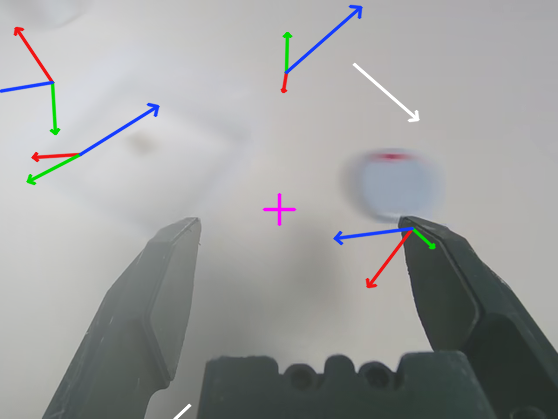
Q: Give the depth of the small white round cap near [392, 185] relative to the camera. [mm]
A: 210
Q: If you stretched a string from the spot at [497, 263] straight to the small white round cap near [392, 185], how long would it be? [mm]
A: 70
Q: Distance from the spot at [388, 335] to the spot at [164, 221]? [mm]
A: 138
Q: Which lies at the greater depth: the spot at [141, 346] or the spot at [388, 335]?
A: spot at [388, 335]
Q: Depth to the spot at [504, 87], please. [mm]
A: 244
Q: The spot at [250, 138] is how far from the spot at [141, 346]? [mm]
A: 172
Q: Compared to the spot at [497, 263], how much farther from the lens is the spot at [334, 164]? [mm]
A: 36
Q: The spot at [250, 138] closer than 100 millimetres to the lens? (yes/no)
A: No.
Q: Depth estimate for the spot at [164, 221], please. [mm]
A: 205
